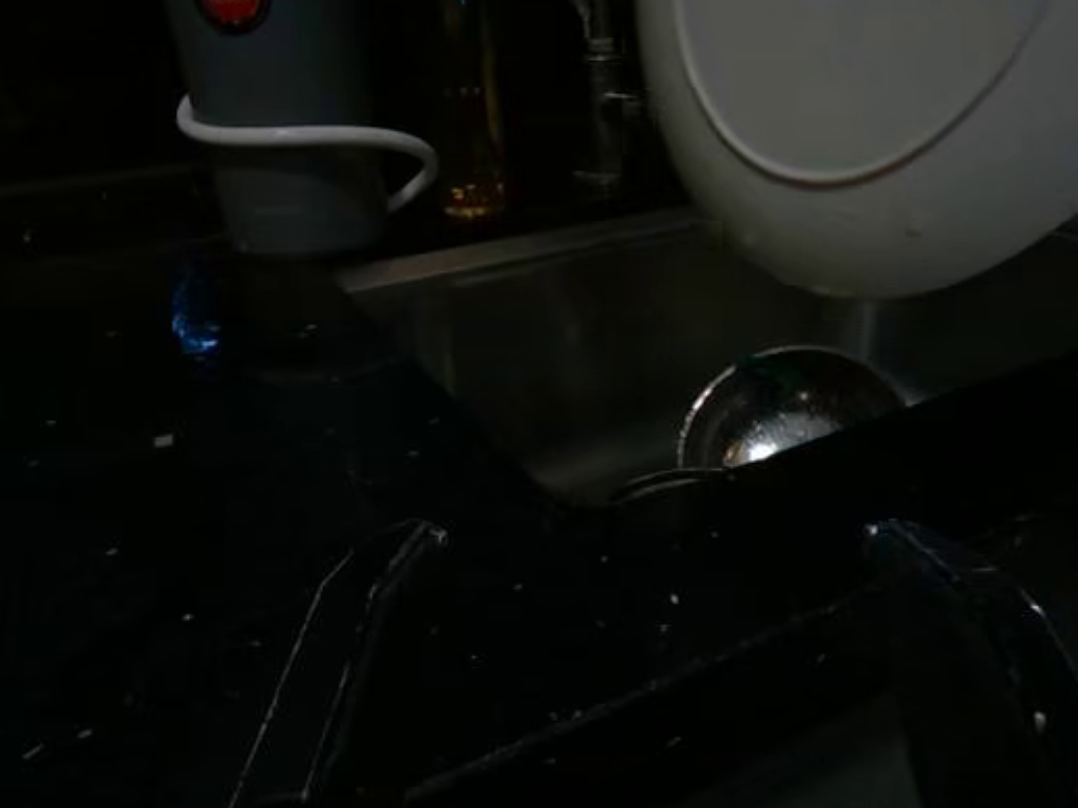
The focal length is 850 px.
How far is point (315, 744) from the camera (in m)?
0.068
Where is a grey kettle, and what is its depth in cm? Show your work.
Location: (279, 101)
Edge pixels: (182, 131), (364, 61)
Apparent size = √((364 - 182)² + (131 - 61)²) = 195 px
Physical size ≈ 12.1 cm
Depth = focal length × physical size / apparent size = 850 × 12.1 / 195 = 52.7 cm
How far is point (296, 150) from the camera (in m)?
0.525
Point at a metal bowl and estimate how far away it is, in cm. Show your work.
Location: (781, 411)
Edge pixels: (679, 435), (871, 366)
Apparent size = √((871 - 679)² + (435 - 366)²) = 204 px
Physical size ≈ 14.7 cm
Depth = focal length × physical size / apparent size = 850 × 14.7 / 204 = 61.2 cm
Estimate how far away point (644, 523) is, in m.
0.240
